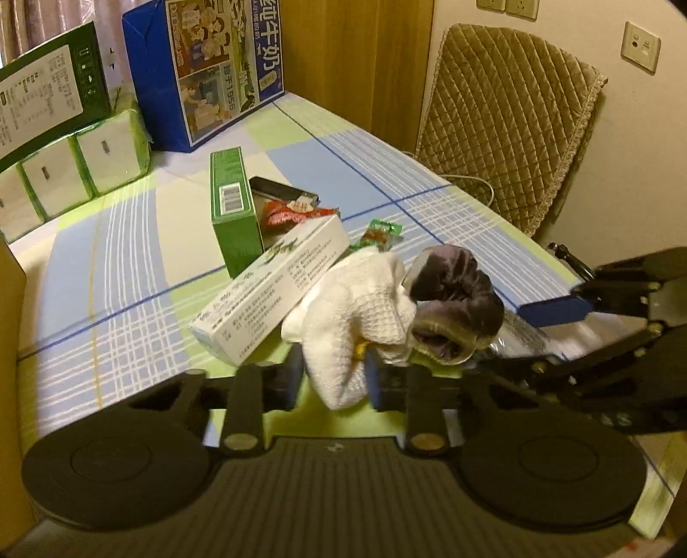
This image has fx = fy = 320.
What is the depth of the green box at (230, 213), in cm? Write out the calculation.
Real span ~ 3.0 cm
Opposite edges: (211, 218), (255, 207)
Span in the image = sqrt((255 - 211)**2 + (218 - 207)**2) = 45 px
Distance from the camera = focal length * real span / span in the image = 320 * 3.0 / 45 = 21.3 cm
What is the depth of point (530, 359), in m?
0.14
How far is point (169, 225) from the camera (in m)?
0.28
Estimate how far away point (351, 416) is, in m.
0.17
